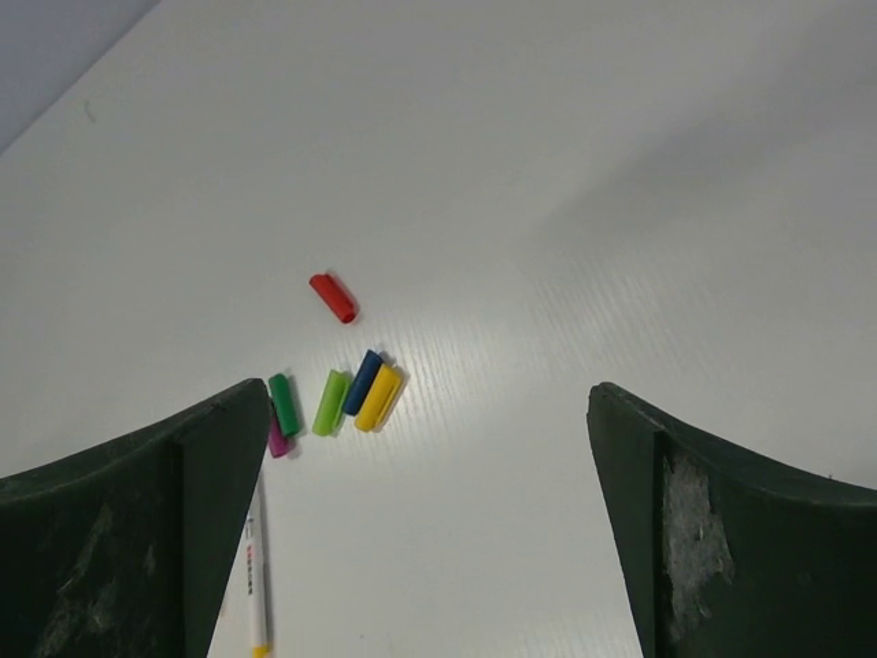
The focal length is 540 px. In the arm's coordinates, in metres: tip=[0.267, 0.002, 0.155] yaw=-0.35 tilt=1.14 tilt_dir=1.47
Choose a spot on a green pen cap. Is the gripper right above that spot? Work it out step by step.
Green pen cap: at (336, 390)
Going straight down, the gripper lands at: (578, 408)
Offset right in the picture ~ -0.150 m
Offset up in the picture ~ 0.012 m
Picture right, in the arm's axes = (cos(yaw), sin(yaw)) = (cos(-0.35), sin(-0.35)) = (0.939, -0.343)
Picture up, in the arm's axes = (-sin(yaw), cos(yaw)) = (0.343, 0.939)
Move = offset right * picture right + offset up * picture up = -0.150 * (0.939, -0.343) + 0.012 * (0.343, 0.939) = (-0.137, 0.063) m
Goal = tip + move = (0.267, 0.002) + (-0.137, 0.063) = (0.130, 0.065) m
Length of the move = sqrt((-0.137)**2 + 0.063**2) = 0.151 m
Lined up (within 0.02 m)? 0.151 >= 0.02, so no
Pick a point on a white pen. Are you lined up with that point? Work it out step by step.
White pen: at (256, 551)
Going straight down, the gripper lands at: (578, 408)
Offset right in the picture ~ -0.214 m
Offset up in the picture ~ -0.092 m
Picture right, in the arm's axes = (cos(yaw), sin(yaw)) = (cos(-0.35), sin(-0.35)) = (0.939, -0.343)
Picture up, in the arm's axes = (-sin(yaw), cos(yaw)) = (0.343, 0.939)
Move = offset right * picture right + offset up * picture up = -0.214 * (0.939, -0.343) + (-0.092) * (0.343, 0.939) = (-0.233, -0.013) m
Goal = tip + move = (0.267, 0.002) + (-0.233, -0.013) = (0.034, -0.011) m
Length of the move = sqrt((-0.233)**2 + (-0.013)**2) = 0.233 m
Lined up (within 0.02 m)? 0.233 >= 0.02, so no
